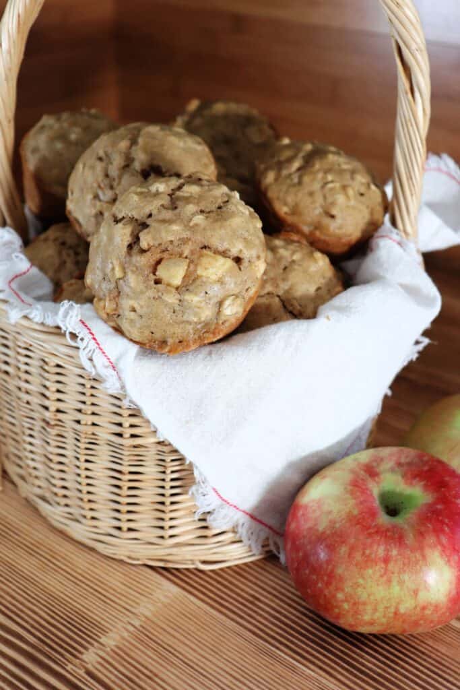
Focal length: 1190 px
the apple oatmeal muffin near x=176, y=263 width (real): 2.9 inches.
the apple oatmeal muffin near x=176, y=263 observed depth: 18.7 inches.
